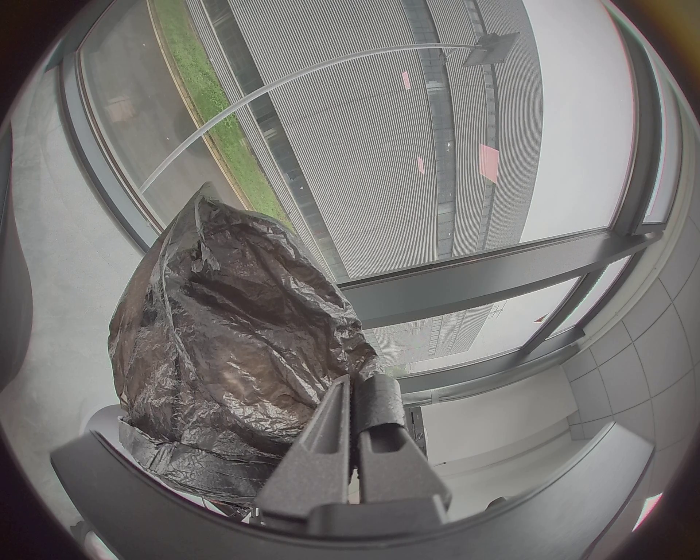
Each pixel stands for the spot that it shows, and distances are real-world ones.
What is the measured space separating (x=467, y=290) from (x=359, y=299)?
350mm

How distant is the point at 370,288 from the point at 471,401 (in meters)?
1.975

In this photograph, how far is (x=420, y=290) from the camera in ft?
1.920

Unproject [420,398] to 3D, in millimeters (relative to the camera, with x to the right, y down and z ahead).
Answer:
(733, 1206, 1712)

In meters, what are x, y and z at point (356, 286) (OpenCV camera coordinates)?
(0.023, 0.016, 0.672)

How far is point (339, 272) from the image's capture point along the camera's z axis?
658 mm

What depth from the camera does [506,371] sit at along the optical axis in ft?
4.505

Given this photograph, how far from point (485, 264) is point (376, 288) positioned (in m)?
0.382

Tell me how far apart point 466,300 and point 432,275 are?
0.455 feet

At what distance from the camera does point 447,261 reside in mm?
602

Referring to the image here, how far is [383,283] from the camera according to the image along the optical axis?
25.31 inches

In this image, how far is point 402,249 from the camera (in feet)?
1.920

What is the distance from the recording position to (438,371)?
159.9 cm

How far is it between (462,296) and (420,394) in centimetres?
166.2

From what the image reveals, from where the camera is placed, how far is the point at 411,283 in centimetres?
61.1

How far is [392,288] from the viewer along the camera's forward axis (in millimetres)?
620

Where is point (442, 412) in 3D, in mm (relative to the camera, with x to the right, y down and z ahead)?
(974, 1358, 1618)
